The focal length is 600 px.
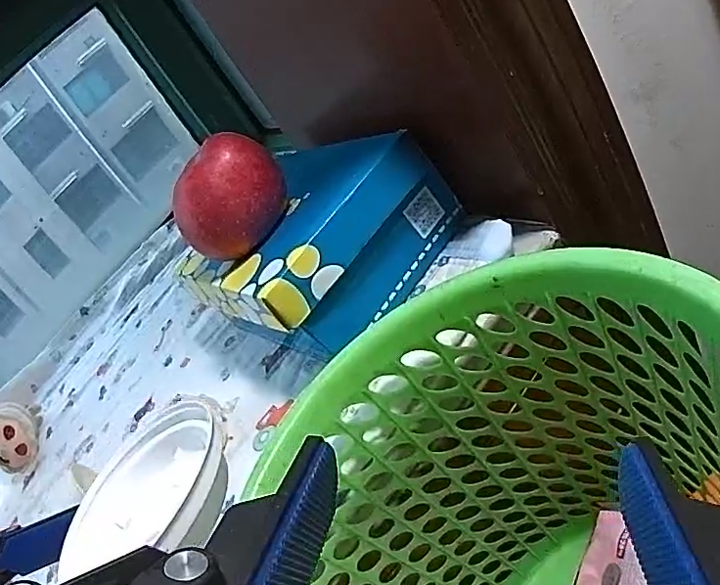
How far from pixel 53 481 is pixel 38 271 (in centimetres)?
42.1

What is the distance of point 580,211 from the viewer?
1.297 ft

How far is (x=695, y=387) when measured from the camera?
257mm

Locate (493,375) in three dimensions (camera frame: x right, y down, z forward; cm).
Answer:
(7.6, 4.8, 34.0)

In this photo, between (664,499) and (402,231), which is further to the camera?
(402,231)

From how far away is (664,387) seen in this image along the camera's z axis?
0.283 m

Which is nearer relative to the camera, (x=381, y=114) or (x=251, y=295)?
(x=251, y=295)

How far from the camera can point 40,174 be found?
89.1 centimetres

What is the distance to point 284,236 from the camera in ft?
1.379

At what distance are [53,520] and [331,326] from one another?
8.78 inches

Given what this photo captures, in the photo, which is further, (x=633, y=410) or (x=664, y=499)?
(x=633, y=410)

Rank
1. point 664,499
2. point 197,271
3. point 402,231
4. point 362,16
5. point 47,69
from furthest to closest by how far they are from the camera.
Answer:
1. point 47,69
2. point 197,271
3. point 402,231
4. point 362,16
5. point 664,499

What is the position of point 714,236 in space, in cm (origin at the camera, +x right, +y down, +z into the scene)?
(37.8, -6.3, 56.6)

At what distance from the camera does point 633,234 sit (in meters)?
0.419

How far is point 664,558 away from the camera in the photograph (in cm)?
8.1

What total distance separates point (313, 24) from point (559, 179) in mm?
207

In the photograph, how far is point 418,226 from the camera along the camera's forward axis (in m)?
0.431

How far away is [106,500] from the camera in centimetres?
22.7

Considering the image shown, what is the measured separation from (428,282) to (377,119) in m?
0.130

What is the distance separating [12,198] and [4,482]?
44.1cm

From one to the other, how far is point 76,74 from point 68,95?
3.6 cm

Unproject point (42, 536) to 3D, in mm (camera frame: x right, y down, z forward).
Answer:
(-143, 102, 221)

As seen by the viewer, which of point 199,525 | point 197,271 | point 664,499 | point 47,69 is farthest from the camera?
point 47,69
